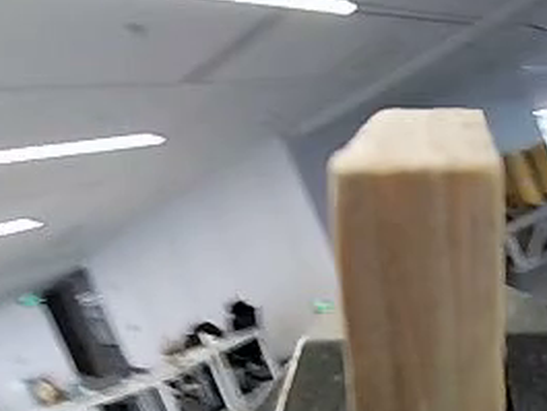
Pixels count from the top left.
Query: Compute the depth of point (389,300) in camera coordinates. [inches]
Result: about 2.2 inches
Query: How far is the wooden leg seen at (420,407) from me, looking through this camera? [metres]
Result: about 0.056 metres
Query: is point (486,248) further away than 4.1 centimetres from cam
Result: yes
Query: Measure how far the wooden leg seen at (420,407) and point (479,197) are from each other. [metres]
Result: about 0.021 metres
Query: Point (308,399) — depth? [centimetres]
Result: about 7.0 centimetres
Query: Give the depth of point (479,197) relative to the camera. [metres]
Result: about 0.054 metres
